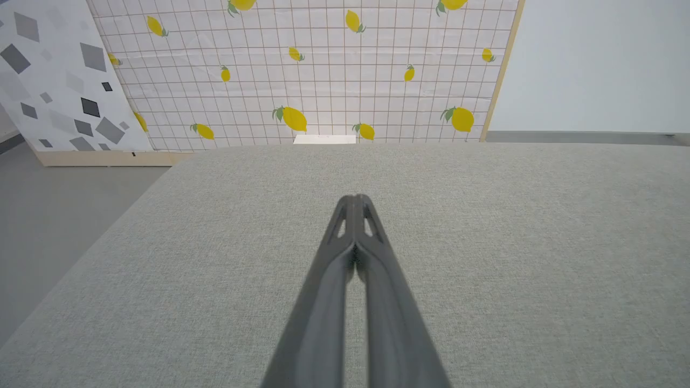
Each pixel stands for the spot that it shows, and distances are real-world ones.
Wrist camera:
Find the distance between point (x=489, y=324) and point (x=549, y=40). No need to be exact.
It's about 1.14 meters.
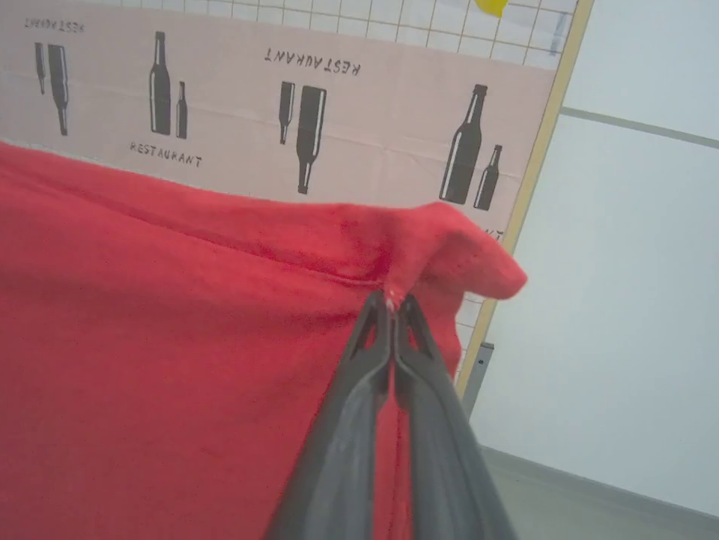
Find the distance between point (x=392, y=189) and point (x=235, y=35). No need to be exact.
It's about 0.37 meters.
